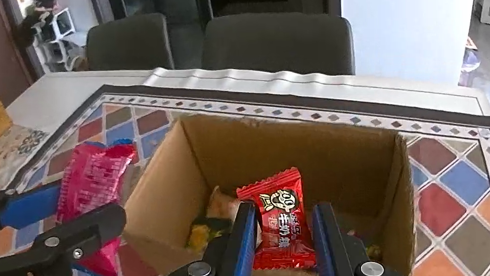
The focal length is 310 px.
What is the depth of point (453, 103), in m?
0.537
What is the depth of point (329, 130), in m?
0.283
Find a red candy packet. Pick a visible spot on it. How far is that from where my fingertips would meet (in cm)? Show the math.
Where the fingertips would meet: at (286, 213), depth: about 12.9 cm
Red candy packet: at (286, 243), depth: about 11.3 cm
Ahead = object depth - fingertip depth = 11.3 - 12.9 = -1.6 cm
Right of the fingertips: about 0.0 cm
Down from the fingertips: about 0.7 cm
Distance = sqrt(ahead^2 + right^2 + down^2) = sqrt((-1.6)^2 + 0.0^2 + 0.7^2) = 1.7 cm
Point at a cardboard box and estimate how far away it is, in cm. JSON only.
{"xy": [349, 167], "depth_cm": 30.6}
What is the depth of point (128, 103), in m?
0.653
